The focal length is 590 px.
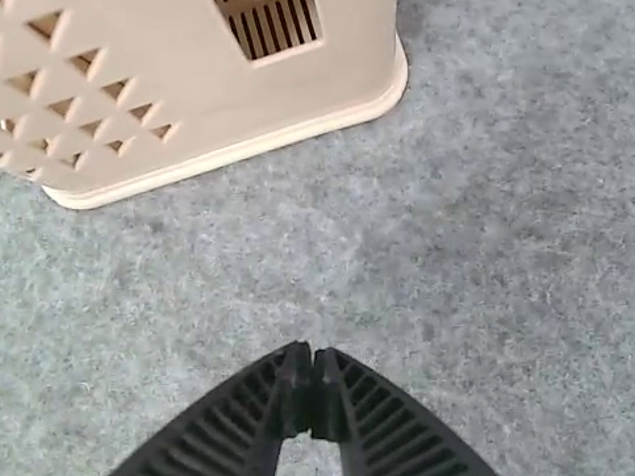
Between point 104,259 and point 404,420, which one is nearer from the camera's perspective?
point 404,420

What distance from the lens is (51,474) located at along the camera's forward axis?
21.3cm

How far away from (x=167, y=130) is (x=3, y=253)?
0.086 metres

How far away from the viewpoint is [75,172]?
212 mm

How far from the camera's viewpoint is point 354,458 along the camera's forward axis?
0.310 feet

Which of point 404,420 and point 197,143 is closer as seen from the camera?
point 404,420

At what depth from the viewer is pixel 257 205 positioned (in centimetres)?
22.1

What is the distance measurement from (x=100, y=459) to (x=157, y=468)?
0.139 metres

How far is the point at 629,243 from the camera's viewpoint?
196 millimetres

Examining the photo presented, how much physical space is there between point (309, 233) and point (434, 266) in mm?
46

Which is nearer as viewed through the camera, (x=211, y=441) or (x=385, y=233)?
(x=211, y=441)

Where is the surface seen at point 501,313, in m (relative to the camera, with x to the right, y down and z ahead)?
(0.063, 0.026, 0.198)

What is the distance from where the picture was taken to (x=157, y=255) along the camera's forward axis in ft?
0.733

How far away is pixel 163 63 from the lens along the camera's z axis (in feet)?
0.547

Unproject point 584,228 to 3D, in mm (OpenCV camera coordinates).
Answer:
(92, -4, 199)

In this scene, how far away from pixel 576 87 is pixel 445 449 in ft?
0.532

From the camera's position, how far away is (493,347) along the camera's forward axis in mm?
197

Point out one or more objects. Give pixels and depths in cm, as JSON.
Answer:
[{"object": "basket", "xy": [164, 108], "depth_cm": 18.9}]
